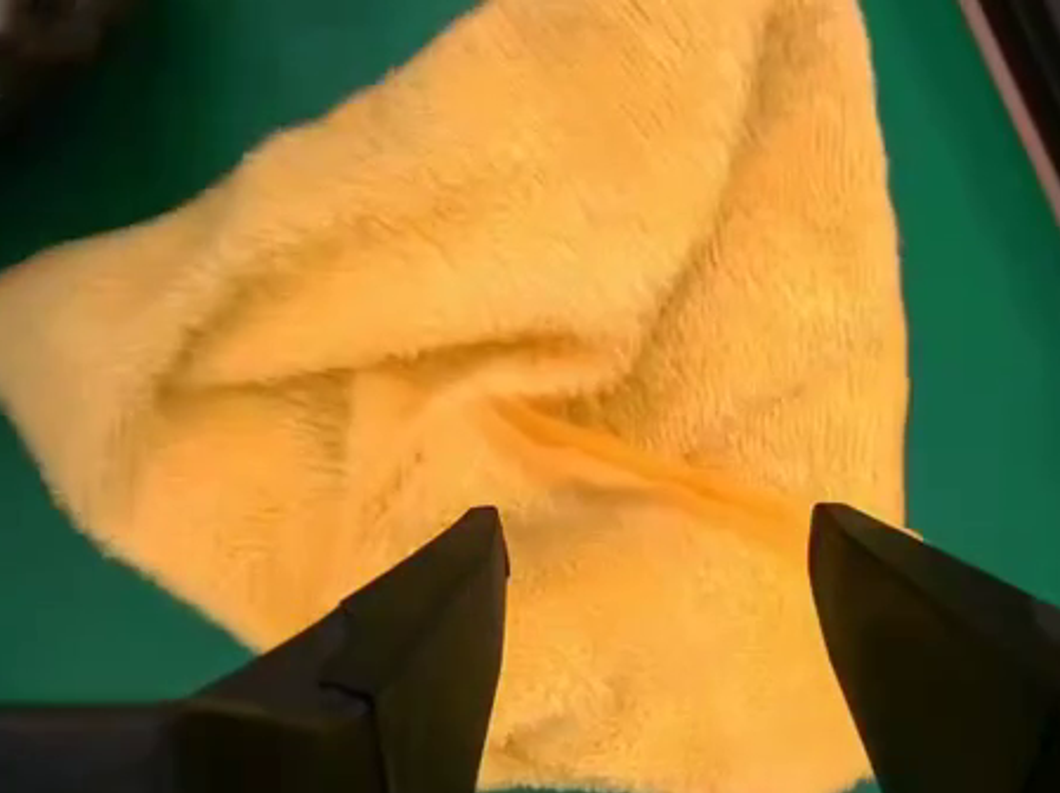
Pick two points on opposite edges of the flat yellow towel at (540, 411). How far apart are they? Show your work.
Actual span ≈ 21.1 cm
Opposite edges: (3, 411), (905, 411)
Span in pixels = 905 - 3 = 902 px
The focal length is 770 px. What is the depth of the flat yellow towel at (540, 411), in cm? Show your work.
Distance from the camera = focal length · actual span / span in pixels = 770 · 21.1 / 902 = 18.0 cm
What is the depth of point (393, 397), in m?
0.172
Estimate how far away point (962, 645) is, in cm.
7.0
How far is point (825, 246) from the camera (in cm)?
18.9
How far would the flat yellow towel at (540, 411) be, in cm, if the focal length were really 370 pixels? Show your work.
Distance from the camera = focal length · actual span / span in pixels = 370 · 21.1 / 902 = 8.7 cm
